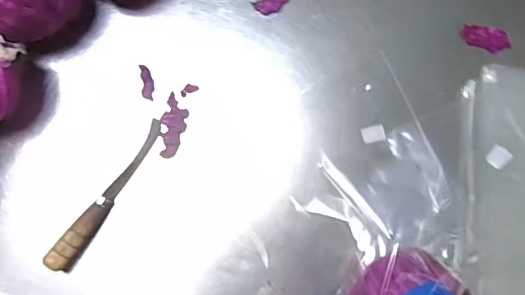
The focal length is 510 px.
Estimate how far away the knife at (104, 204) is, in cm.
60.7
